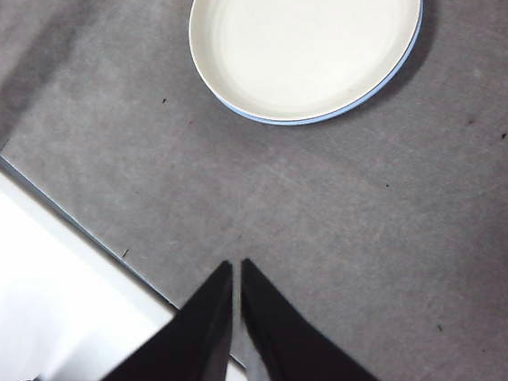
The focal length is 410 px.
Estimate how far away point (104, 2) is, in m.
0.491
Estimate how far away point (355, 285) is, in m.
0.308
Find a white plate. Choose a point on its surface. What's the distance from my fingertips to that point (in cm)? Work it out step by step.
Where the fingertips would meet: at (237, 273), depth ≈ 12.3 cm
White plate: at (304, 34), depth ≈ 37.9 cm
Ahead = object depth - fingertip depth = 37.9 - 12.3 = 25.6 cm
Right of the fingertips ≈ 6.4 cm
Down from the fingertips ≈ -16.1 cm
Distance = sqrt(ahead^2 + right^2 + down^2) = sqrt(25.6^2 + 6.4^2 + (-16.1)^2) = 30.9 cm
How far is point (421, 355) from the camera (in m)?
0.282
